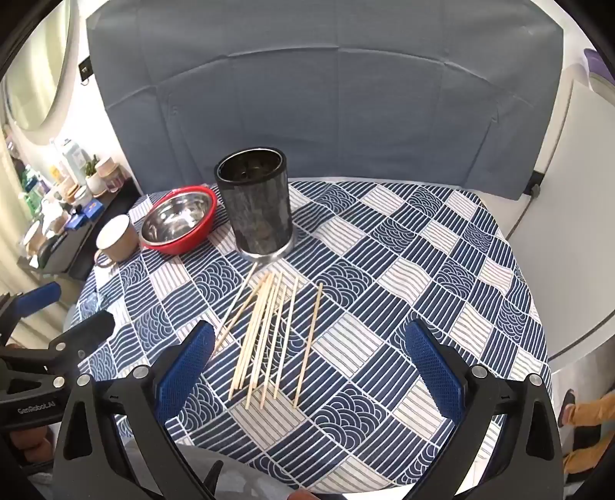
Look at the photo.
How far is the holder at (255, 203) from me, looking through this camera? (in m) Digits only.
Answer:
0.314
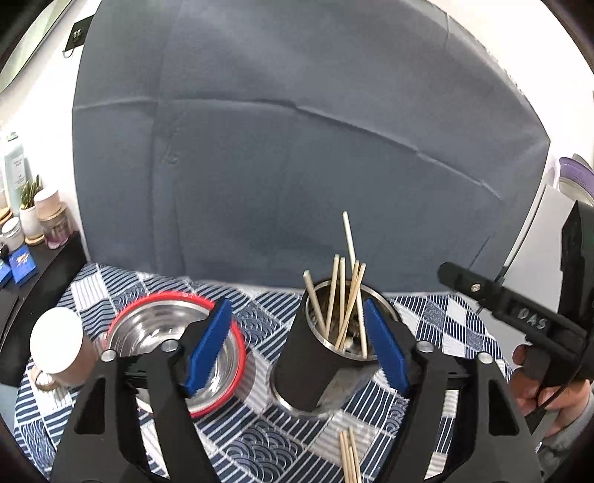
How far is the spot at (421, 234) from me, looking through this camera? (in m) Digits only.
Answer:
0.411
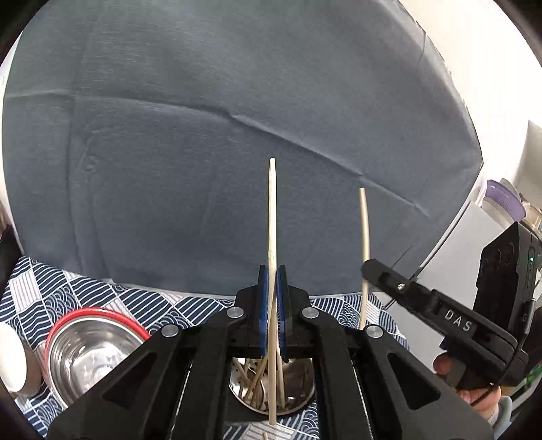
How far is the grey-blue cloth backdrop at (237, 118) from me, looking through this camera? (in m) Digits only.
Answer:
0.200
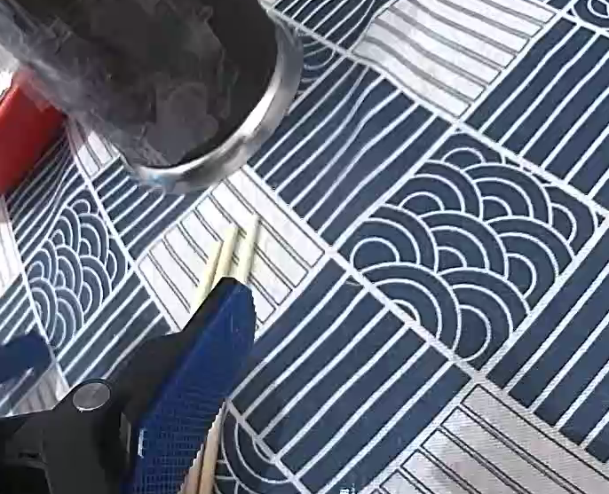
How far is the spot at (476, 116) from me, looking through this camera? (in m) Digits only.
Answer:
0.211
